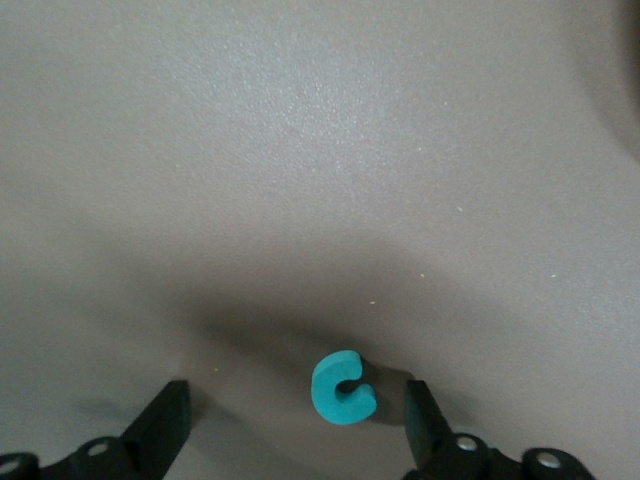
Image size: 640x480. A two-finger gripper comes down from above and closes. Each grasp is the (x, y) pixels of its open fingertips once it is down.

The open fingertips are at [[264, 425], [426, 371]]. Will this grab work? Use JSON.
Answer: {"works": true}

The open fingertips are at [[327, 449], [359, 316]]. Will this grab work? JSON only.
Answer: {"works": true}

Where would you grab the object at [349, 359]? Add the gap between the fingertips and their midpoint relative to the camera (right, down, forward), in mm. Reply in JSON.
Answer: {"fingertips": [[284, 403], [395, 366]], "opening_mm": 43, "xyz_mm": [6, 52, 142]}

